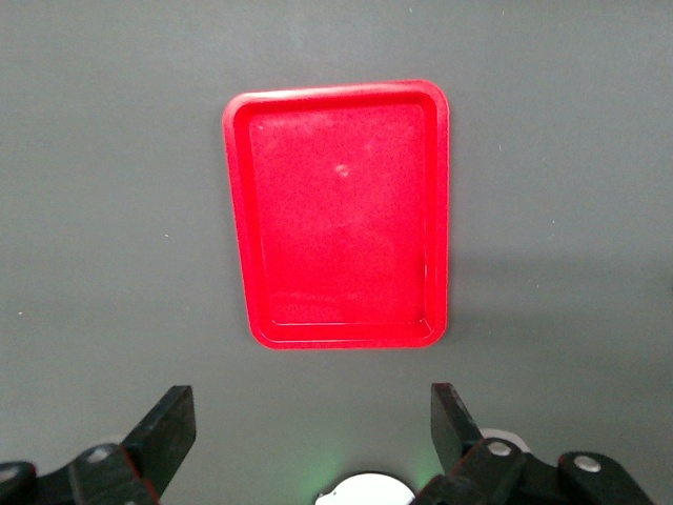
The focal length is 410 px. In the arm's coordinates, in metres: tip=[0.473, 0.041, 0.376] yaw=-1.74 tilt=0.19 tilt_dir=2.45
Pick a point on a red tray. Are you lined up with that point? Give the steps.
Red tray: at (343, 337)
Spot straight below the gripper: (360, 230)
Offset right in the picture ≈ -0.023 m
Offset up in the picture ≈ -0.144 m
Picture right, in the arm's axes = (cos(yaw), sin(yaw)) = (cos(-1.74), sin(-1.74)) = (-0.168, -0.986)
Picture up, in the arm's axes = (-sin(yaw), cos(yaw)) = (0.986, -0.168)
Move = offset right · picture right + offset up · picture up = -0.023 · (-0.168, -0.986) + (-0.144) · (0.986, -0.168) = (-0.138, 0.047) m
Target = tip + move = (0.473, 0.041) + (-0.138, 0.047) = (0.335, 0.088) m
Distance to move = √((-0.138)² + 0.047²) = 0.146 m
Lined up (within 0.02 m)? 0.146 ≥ 0.02, so no
